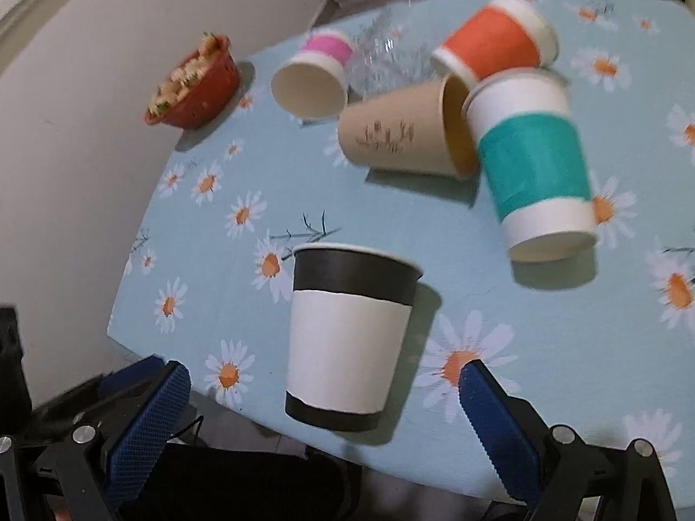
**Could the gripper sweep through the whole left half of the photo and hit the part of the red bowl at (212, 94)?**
Yes

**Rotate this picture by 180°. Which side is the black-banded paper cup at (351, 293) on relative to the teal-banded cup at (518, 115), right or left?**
Right

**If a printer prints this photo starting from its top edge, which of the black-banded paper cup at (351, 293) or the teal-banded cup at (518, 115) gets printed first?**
The teal-banded cup

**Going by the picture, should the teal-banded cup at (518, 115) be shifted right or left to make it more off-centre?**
Right

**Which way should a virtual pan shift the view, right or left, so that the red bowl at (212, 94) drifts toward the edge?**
Right

